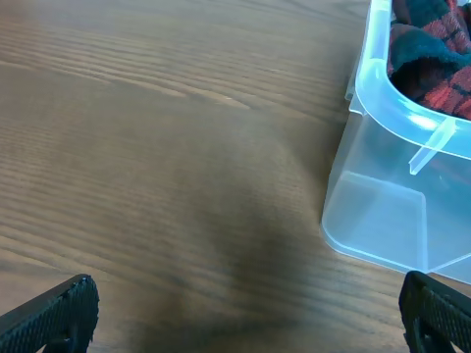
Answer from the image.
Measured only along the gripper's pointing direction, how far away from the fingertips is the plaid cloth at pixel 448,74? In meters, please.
0.097 meters
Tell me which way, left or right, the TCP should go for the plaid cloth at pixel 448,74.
right
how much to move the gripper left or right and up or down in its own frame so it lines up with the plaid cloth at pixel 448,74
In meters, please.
0.105 meters to the right, 0.049 meters up
